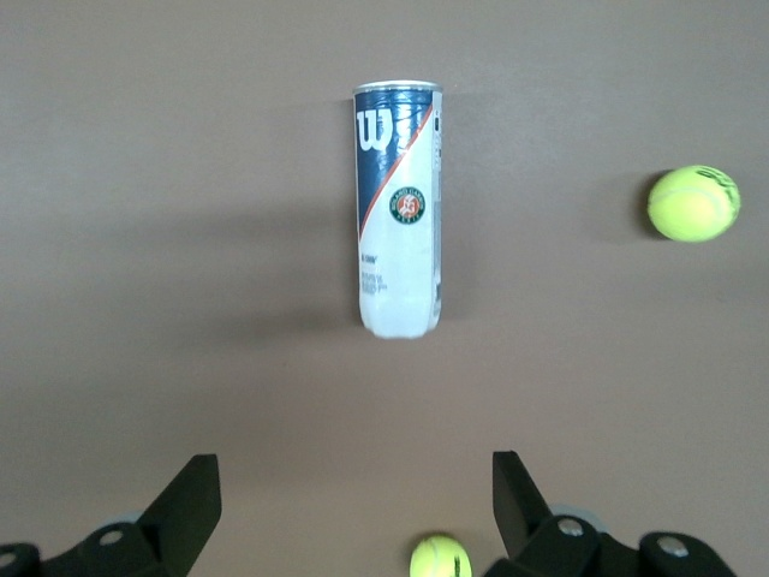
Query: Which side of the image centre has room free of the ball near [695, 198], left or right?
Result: left
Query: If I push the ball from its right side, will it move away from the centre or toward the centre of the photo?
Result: toward the centre
